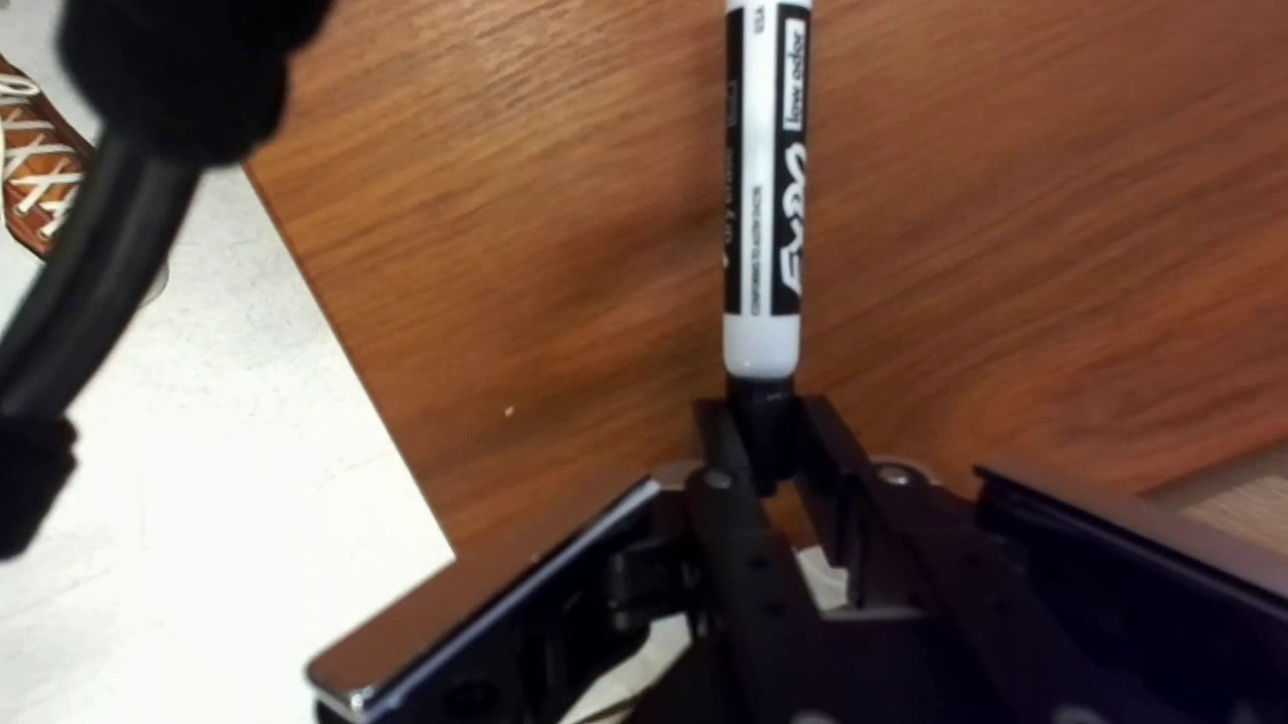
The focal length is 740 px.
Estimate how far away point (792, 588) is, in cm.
9.3
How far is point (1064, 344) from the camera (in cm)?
20.7
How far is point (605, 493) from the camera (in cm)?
12.1
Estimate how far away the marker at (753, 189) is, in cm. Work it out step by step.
True span ~ 1.6 cm
Edge pixels: (725, 189), (804, 190)
Span in pixels = sqrt((804 - 725)**2 + (190 - 189)**2) = 79 px
Distance from the camera = focal length * true span / span in pixels = 740 * 1.6 / 79 = 15.0 cm
